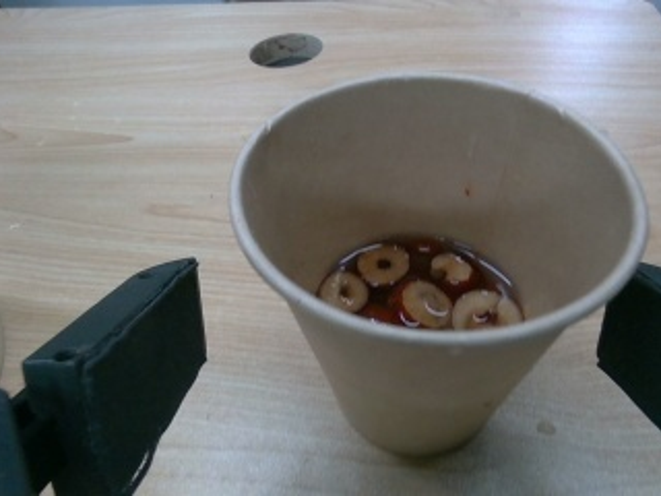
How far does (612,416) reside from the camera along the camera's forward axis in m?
0.127

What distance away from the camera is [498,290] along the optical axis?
0.126 meters

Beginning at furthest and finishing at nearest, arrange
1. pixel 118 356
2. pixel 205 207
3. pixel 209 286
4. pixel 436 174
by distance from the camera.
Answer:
pixel 205 207 → pixel 209 286 → pixel 436 174 → pixel 118 356

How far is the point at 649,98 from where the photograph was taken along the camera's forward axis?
0.226 m

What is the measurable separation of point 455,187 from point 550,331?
76mm

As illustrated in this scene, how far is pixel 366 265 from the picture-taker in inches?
5.36

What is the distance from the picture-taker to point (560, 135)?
9.9 cm

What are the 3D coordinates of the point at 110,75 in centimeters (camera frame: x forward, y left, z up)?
(30.8, 14.6, 11.5)

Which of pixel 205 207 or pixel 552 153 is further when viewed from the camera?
pixel 205 207

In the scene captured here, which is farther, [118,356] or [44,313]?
[44,313]

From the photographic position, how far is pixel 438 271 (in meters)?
0.132

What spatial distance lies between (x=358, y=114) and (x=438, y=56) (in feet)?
0.636

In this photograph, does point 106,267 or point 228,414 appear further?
point 106,267

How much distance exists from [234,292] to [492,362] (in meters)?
0.122

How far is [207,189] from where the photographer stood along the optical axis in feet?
0.714

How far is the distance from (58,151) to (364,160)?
20.5cm

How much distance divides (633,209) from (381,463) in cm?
9.4

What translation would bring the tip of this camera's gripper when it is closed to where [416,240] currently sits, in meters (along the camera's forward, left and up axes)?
(0.030, -0.010, 0.009)

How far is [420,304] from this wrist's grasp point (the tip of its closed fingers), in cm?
1.9

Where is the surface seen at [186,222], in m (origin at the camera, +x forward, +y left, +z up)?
(0.204, 0.063, 0.011)

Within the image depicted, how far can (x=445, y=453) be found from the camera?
0.127m

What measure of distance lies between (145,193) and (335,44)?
16.7cm

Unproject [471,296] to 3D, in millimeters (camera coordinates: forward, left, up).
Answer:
(126, -41, -14)

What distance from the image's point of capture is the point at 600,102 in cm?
22.9

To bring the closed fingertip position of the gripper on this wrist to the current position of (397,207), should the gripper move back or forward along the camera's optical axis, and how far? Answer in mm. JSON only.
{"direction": "forward", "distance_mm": 25}

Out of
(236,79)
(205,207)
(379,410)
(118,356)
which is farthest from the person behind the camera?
(236,79)

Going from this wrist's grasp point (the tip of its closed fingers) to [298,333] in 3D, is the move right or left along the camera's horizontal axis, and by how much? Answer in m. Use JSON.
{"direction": "left", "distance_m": 0.028}
